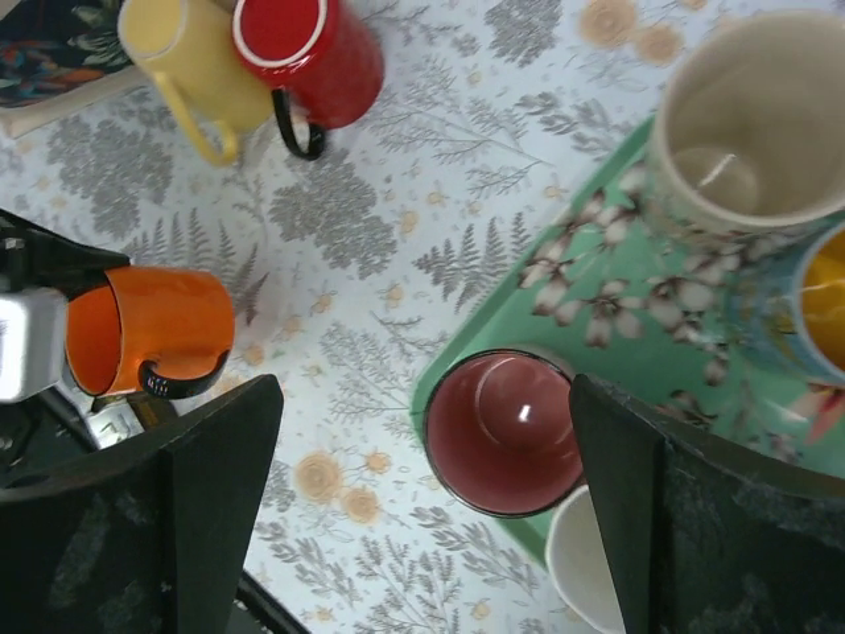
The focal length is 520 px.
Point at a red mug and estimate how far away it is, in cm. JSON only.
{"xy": [309, 49], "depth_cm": 33.6}
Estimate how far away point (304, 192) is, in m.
0.431
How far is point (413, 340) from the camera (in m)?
0.404
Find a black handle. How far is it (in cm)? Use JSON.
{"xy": [312, 152], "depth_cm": 41.6}
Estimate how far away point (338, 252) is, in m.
0.422
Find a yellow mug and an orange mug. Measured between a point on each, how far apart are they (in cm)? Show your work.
Yellow mug: pixel (177, 40), depth: about 34.3 cm
Orange mug: pixel (153, 330), depth: about 32.5 cm
Difference in the image plane: about 19.5 cm
Depth difference = 34.3 - 32.5 = 1.8 cm
Total distance = sqrt(difference in the image plane^2 + depth difference^2) = sqrt(19.5^2 + 1.8^2) = 19.6 cm
